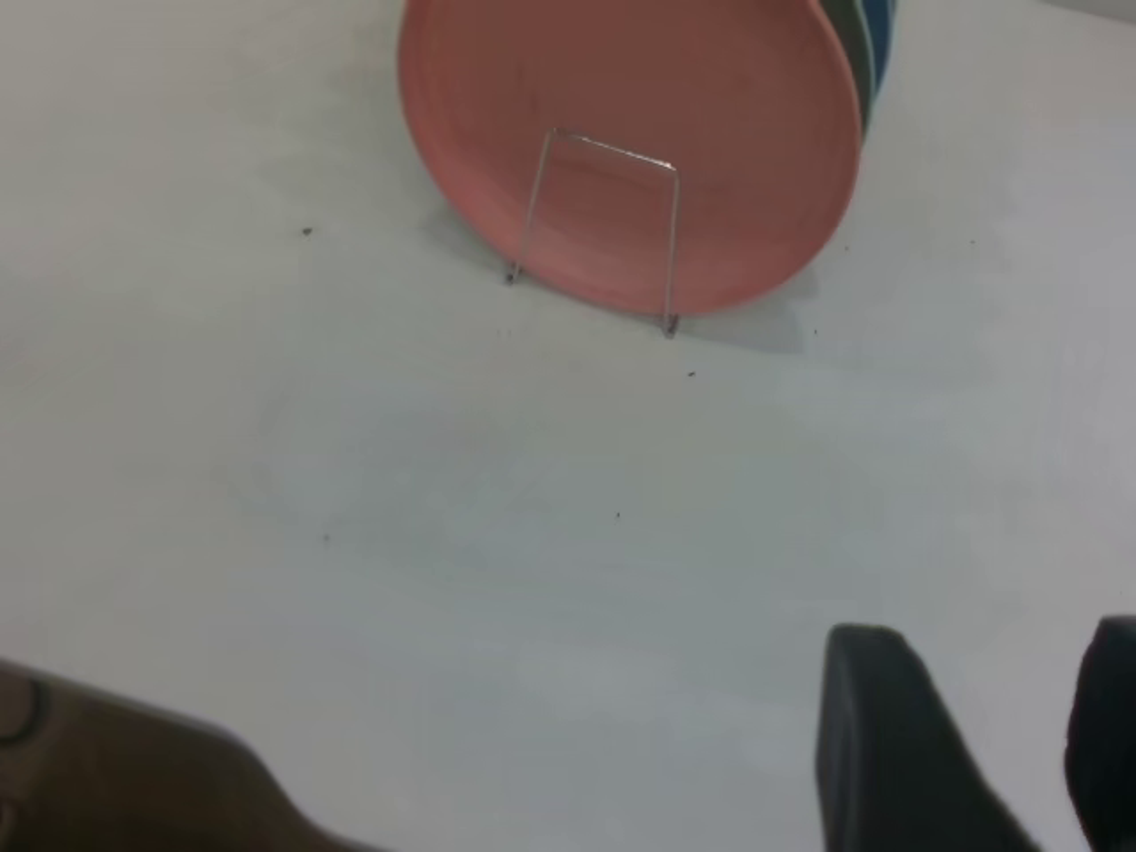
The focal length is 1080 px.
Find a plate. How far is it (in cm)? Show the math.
Position in the image: (675, 87)
Opposite edges: (426, 167), (858, 167)
Apparent size = 858 - 426 = 432 px
Real size ≈ 19.9 cm
Distance from the camera = focal length · real size / apparent size = 1080 · 19.9 / 432 = 49.8 cm
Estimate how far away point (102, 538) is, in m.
0.447
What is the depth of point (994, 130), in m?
0.619
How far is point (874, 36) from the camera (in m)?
0.456
